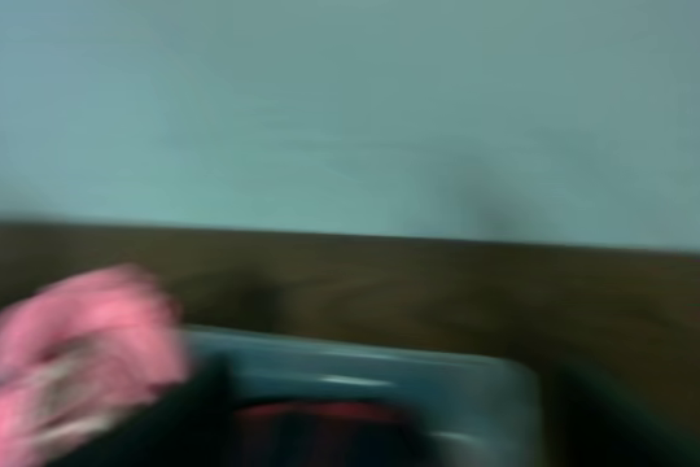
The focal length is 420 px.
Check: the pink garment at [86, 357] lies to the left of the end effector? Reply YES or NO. YES
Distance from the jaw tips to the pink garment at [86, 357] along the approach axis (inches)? 5.6in
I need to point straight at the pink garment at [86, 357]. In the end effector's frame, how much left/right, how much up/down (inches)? left: 8.1in, down: 4.7in
